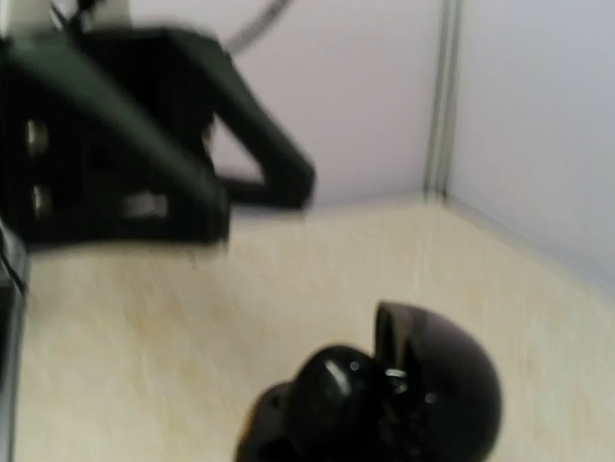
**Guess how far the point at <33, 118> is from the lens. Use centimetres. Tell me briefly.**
Seen from the camera, the point at <33, 118> lies at a depth of 12.5 centimeters.

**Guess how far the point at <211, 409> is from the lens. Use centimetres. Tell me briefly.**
Seen from the camera, the point at <211, 409> lies at a depth of 44.7 centimeters.

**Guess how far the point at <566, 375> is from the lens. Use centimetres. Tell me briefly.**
Seen from the camera, the point at <566, 375> lies at a depth of 49.6 centimeters.

